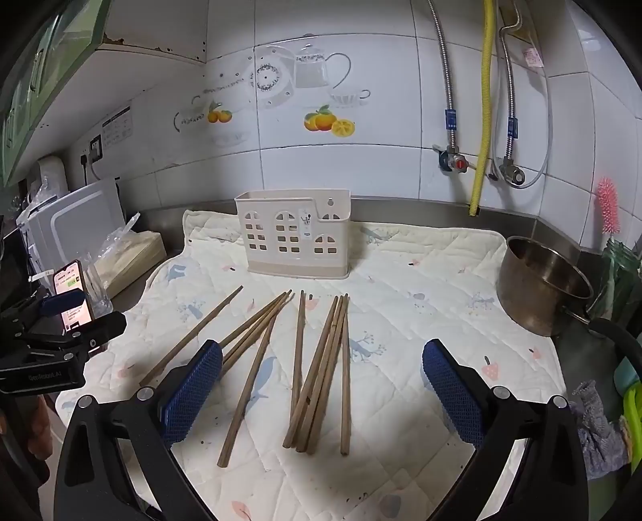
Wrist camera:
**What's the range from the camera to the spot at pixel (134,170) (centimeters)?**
52.9 cm

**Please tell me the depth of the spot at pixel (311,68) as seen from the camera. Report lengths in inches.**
14.3 in

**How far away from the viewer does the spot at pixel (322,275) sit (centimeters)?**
42.9 cm

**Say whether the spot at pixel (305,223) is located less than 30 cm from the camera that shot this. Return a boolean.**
false

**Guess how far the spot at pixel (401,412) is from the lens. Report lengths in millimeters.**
206 mm

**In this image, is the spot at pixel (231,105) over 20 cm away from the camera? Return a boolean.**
true

